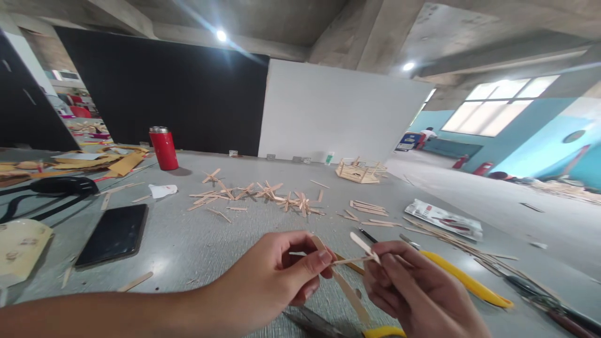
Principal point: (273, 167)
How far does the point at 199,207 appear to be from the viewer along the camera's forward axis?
1.365 ft

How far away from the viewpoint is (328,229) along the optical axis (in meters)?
0.391

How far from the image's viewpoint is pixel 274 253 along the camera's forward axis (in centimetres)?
14.9

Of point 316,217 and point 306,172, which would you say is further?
point 306,172

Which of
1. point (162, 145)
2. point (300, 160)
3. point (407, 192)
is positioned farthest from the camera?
point (300, 160)

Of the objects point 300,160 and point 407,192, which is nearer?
point 407,192

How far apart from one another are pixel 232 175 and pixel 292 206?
306 mm

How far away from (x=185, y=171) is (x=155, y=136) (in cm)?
19.6

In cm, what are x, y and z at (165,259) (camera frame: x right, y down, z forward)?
(-19.5, 22.0, 27.5)

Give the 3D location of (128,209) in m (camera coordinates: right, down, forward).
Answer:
(-0.361, 0.137, 0.379)

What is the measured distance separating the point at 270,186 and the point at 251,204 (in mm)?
98

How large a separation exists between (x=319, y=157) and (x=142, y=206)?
0.838 m

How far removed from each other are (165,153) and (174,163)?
0.229 feet

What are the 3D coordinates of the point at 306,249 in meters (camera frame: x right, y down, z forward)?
(0.040, 0.129, 0.182)

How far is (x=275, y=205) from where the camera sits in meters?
0.466

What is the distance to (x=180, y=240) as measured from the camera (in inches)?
12.53

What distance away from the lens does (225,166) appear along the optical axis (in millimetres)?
720

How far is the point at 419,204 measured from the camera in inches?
22.19

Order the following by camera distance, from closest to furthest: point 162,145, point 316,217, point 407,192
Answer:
point 316,217 → point 162,145 → point 407,192

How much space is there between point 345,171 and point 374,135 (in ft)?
1.042

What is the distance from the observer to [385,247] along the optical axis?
6.60 inches

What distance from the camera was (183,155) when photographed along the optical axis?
2.562 feet

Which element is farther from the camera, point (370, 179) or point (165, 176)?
point (370, 179)
